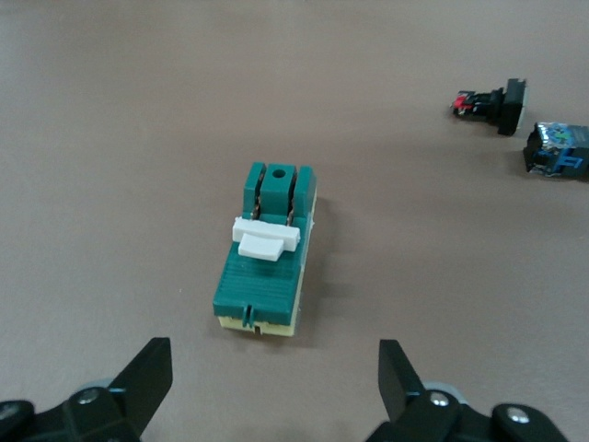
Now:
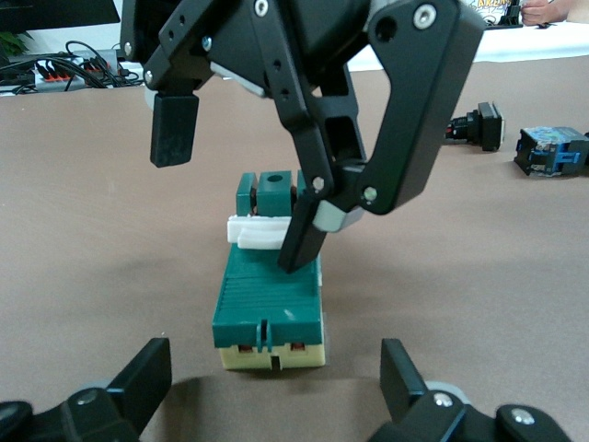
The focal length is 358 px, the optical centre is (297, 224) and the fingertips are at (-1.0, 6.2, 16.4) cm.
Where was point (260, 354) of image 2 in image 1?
[247, 324]
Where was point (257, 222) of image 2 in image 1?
[255, 229]
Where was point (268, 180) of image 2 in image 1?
[272, 175]
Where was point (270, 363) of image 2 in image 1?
[253, 329]
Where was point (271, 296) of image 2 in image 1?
[258, 285]
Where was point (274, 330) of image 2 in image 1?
[256, 313]
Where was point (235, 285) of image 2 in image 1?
[233, 271]
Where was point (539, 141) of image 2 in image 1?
[546, 142]
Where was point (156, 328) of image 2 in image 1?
[176, 284]
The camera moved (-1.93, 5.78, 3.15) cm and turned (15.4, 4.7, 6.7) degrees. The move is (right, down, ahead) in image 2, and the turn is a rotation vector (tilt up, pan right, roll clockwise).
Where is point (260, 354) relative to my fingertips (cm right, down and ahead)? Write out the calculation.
Match in image 1: (247, 324)
Lens distortion: small
With the camera's turn undone = (247, 324) rotated by (-15.4, -4.7, -6.7) degrees = (228, 450)
Parallax in y = 450 - 354 = 96 px
Pixels from centre = 450 - 224 = 226 px
Depth = (focal length * move down - pixels from centre * move ahead) / parallax = (358 * 5.78 - 226 * 3.15) / 96 = (2069.24 - 711.9) / 96 = 1357.34 / 96 = 14.1 cm
Right of the camera = (x - centre x) * depth / focal length = (260 - 297) * 14.1 / 358 = -1.5 cm
Down from the camera = (y - centre y) * depth / focal length = (354 - 224) * 14.1 / 358 = 5.1 cm
From the fingertips = (right, down, depth) - fingertips = (-1.5, 5.1, 14.1) - (-1.0, 6.2, 16.4) = (-0.5, -1.1, -2.3) cm
Between the fingers? maybe
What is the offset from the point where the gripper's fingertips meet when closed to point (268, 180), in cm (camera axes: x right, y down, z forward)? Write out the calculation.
Match in image 1: (272, 175)
Lens distortion: small
With the camera's turn undone = (272, 175) rotated by (-15.4, -4.7, -6.7) degrees = (242, 277)
Parallax in y = 277 - 180 = 97 px
Pixels from centre = 277 - 224 = 53 px
Depth = (focal length * move down - pixels from centre * move ahead) / parallax = (358 * 5.78 - 53 * 3.15) / 97 = (2069.24 - 166.95) / 97 = 1902.29 / 97 = 19.6 cm
Right of the camera = (x - centre x) * depth / focal length = (268 - 297) * 19.6 / 358 = -1.6 cm
Down from the camera = (y - centre y) * depth / focal length = (180 - 224) * 19.6 / 358 = -2.4 cm
From the fingertips = (right, down, depth) - fingertips = (-1.6, -2.4, 19.6) - (-1.0, 6.2, 16.4) = (-0.6, -8.6, 3.2) cm
Between the fingers? no
